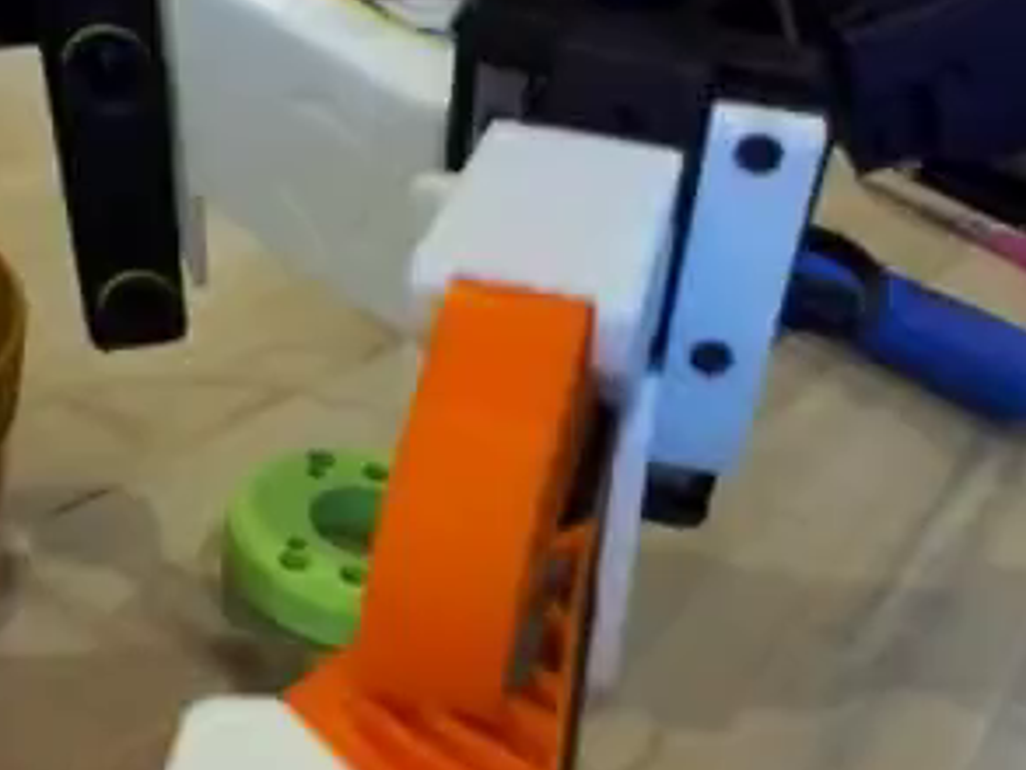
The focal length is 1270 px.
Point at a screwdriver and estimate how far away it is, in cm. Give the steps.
Position in the image: (922, 334)
Endpoints: (931, 389), (969, 306)
Size in pixels = sqrt((969 - 931)**2 + (389 - 306)**2) = 91 px
Actual size ~ 4.5 cm
Distance from the camera = focal length * actual size / size in pixels = 1270 * 4.5 / 91 = 62.8 cm
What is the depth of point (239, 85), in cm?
27.6
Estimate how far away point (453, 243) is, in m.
0.172
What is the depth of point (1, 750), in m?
0.333
